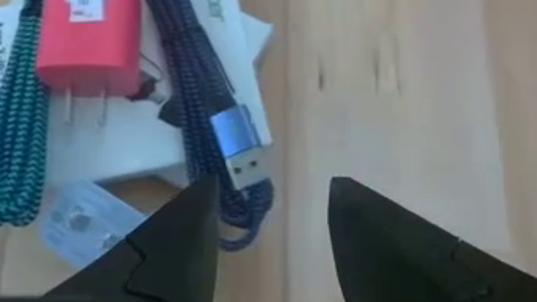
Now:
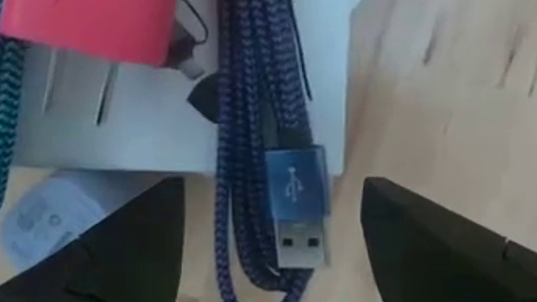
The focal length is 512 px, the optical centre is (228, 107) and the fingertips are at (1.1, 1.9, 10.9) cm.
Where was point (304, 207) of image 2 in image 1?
[241, 141]
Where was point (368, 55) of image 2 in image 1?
[281, 98]
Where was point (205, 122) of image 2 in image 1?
[173, 129]
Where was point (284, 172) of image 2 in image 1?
[224, 124]
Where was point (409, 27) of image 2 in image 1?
[301, 69]
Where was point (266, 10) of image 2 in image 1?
[192, 41]
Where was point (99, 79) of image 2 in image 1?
[97, 112]
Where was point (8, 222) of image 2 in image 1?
[46, 220]
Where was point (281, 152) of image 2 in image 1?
[219, 115]
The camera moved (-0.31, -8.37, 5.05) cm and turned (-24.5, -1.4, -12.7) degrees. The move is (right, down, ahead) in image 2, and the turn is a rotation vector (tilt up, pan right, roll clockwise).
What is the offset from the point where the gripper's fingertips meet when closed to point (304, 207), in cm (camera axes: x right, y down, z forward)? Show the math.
In image 1: (241, 141)
Lens distortion: small
Corrected for the turn = (241, 141) rotated by (24.5, 1.4, 12.7) degrees = (272, -81)
Shift in y = -81 - 207 = -288 px
Pixels from centre = -81 - 107 = -188 px
Depth = (focal length * move down - pixels from centre * move ahead) / shift = (512 * (-8.37) - (-188) * 5.05) / (-288) = (-4285.44 - (-949.4)) / (-288) = -3336.04 / (-288) = 11.6 cm
Right of the camera = (x - centre x) * depth / focal length = (304 - 228) * 11.6 / 512 = 1.7 cm
Down from the camera = (y - centre y) * depth / focal length = (207 - 107) * 11.6 / 512 = 2.3 cm
Offset = (right, down, depth) - fingertips = (1.7, 2.3, 11.6) - (1.1, 1.9, 10.9) = (0.6, 0.4, 0.7) cm
Between the fingers? yes
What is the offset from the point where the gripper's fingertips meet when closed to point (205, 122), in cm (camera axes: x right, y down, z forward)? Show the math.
In image 1: (173, 129)
Lens distortion: small
Corrected for the turn = (173, 129) rotated by (24.5, 1.4, 12.7) degrees = (204, -111)
Shift in y = -111 - 122 = -233 px
Pixels from centre = -111 - 107 = -218 px
Depth = (focal length * move down - pixels from centre * move ahead) / shift = (512 * (-8.37) - (-218) * 5.05) / (-233) = (-4285.44 - (-1100.9)) / (-233) = -3184.54 / (-233) = 13.7 cm
Right of the camera = (x - centre x) * depth / focal length = (205 - 228) * 13.7 / 512 = -0.6 cm
Down from the camera = (y - centre y) * depth / focal length = (122 - 107) * 13.7 / 512 = 0.4 cm
Offset = (right, down, depth) - fingertips = (-0.6, 0.4, 13.7) - (1.1, 1.9, 10.9) = (-1.7, -1.5, 2.8) cm
Between the fingers? no
